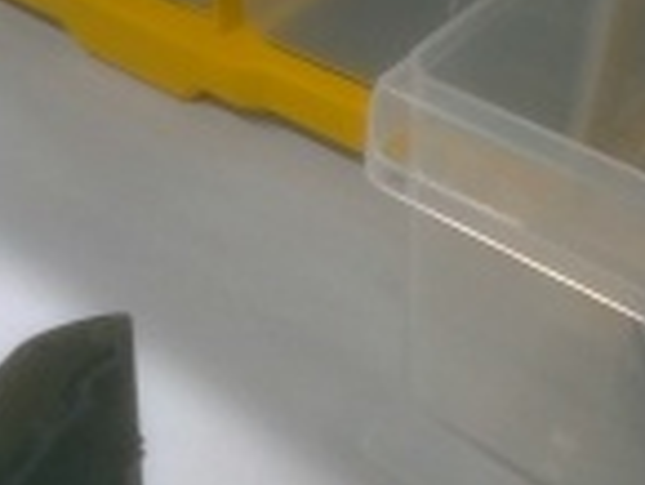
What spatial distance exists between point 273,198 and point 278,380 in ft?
0.22

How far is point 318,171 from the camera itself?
29.2 cm

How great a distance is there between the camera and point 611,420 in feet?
0.56

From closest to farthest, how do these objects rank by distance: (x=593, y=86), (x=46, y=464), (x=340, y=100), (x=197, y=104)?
1. (x=46, y=464)
2. (x=593, y=86)
3. (x=340, y=100)
4. (x=197, y=104)

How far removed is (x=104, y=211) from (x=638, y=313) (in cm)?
18.6

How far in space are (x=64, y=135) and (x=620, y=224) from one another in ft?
0.71

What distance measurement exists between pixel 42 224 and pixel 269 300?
0.234 feet

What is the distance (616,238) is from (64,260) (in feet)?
0.58

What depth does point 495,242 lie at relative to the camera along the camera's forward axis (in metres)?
0.14

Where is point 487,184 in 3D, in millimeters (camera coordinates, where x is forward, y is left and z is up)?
(137, -23, 8)

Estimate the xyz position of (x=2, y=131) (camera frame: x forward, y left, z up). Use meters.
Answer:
(0.307, 0.099, 0.034)

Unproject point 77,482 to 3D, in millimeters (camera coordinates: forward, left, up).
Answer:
(81, 21, -20)

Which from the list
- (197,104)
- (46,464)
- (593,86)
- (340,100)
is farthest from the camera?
(197,104)

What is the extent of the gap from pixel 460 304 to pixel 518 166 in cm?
4.3

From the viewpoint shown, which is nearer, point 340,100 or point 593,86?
point 593,86

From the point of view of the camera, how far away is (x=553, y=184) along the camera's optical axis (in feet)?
0.42

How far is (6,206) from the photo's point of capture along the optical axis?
0.28 meters

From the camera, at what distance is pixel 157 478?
21.3cm

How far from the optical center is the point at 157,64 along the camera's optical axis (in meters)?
0.31

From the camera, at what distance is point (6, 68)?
1.087ft

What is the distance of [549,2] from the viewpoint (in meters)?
0.17

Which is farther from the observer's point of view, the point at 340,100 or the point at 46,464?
the point at 340,100
